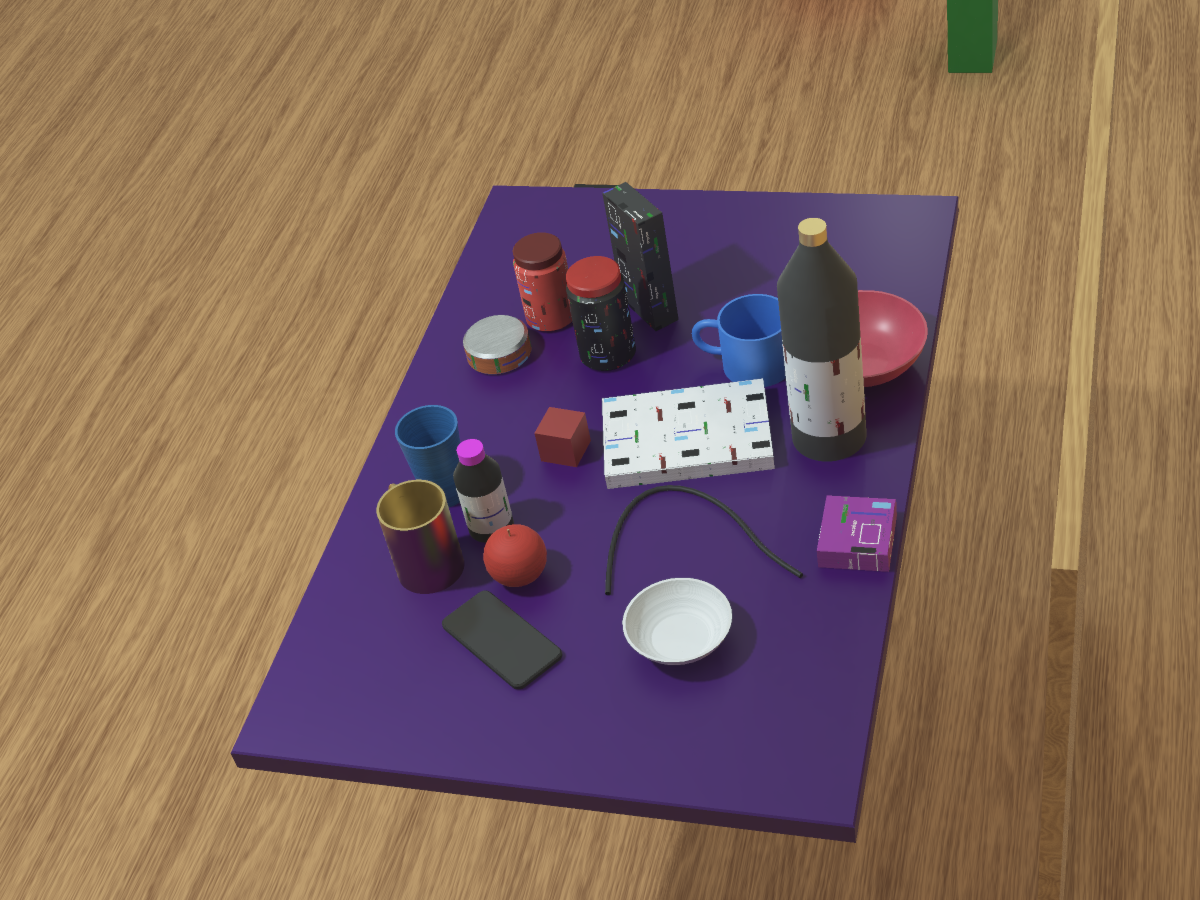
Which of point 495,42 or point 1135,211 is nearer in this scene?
point 1135,211

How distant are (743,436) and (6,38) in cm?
359.9

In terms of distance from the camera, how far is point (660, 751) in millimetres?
1818

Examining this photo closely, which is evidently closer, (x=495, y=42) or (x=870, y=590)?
(x=870, y=590)

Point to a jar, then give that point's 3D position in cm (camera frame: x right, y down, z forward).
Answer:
(600, 313), at (0.1, -16.8, 218.3)

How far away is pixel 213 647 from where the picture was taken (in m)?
3.201

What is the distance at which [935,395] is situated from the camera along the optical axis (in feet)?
11.134

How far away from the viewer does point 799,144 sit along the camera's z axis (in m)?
4.051

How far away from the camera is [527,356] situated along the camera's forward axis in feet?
7.503

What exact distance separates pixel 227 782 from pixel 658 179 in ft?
5.743

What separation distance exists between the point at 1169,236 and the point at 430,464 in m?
2.125

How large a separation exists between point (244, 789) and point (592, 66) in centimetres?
218.5

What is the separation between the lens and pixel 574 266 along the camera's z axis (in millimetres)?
2198

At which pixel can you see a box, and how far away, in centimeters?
[857,533], 195.5 centimeters

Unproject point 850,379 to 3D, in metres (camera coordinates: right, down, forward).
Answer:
(0.283, -0.080, 2.005)

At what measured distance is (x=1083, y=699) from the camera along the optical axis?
9.322ft

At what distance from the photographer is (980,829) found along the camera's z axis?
2.698 meters

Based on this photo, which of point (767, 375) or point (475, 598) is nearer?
point (475, 598)

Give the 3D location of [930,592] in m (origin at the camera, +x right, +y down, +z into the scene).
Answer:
(0.567, 0.244, 3.047)
